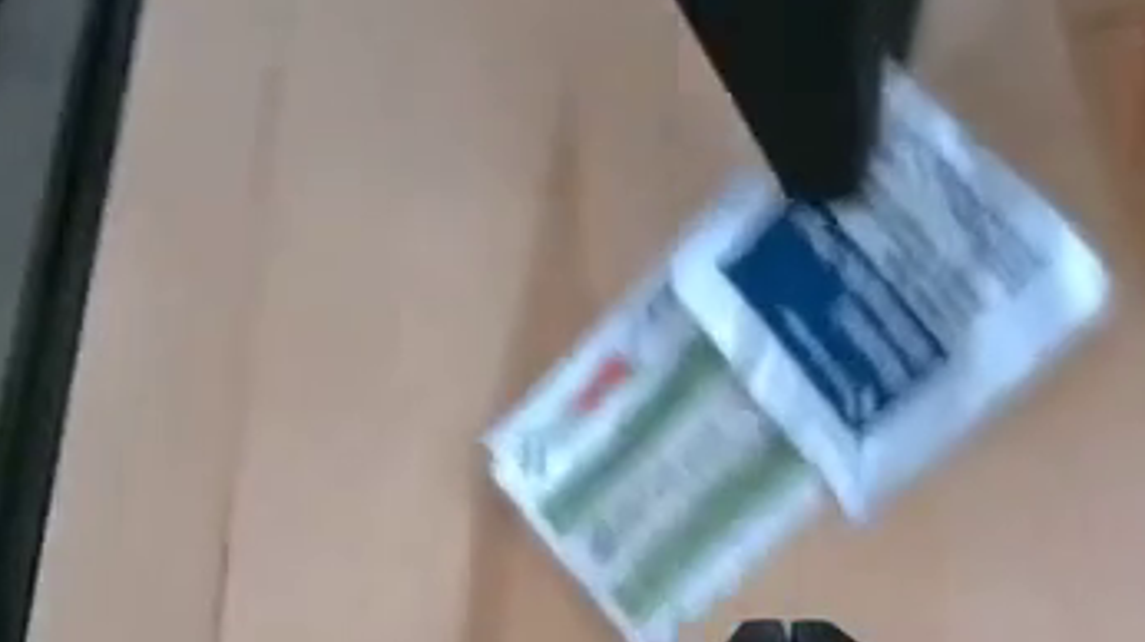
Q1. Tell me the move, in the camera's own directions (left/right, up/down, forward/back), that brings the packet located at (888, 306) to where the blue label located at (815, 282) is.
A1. Left: 10 millimetres / up: 5 millimetres / forward: 6 millimetres.

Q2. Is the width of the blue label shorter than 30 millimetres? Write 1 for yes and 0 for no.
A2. 1

